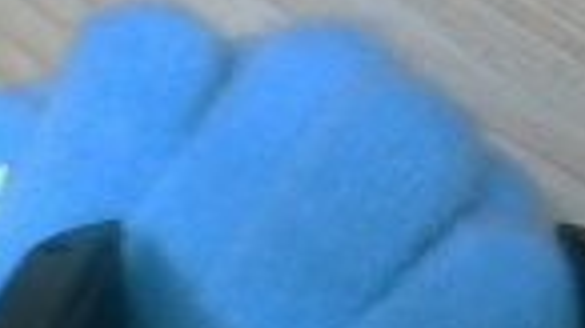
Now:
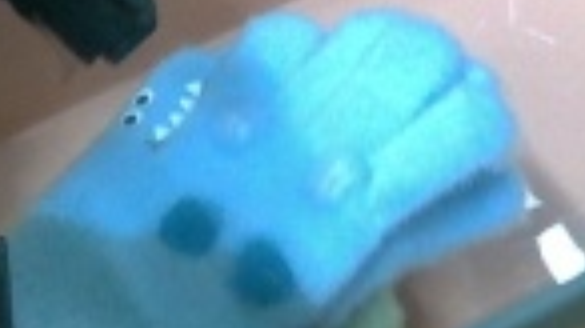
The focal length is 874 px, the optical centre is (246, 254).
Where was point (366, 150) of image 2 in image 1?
moved
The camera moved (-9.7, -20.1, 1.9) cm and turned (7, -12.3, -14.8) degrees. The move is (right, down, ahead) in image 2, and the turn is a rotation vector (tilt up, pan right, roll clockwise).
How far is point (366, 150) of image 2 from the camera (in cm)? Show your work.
Same point in image 1: it moved, so can't triangulate
Depth ≈ 18.6 cm
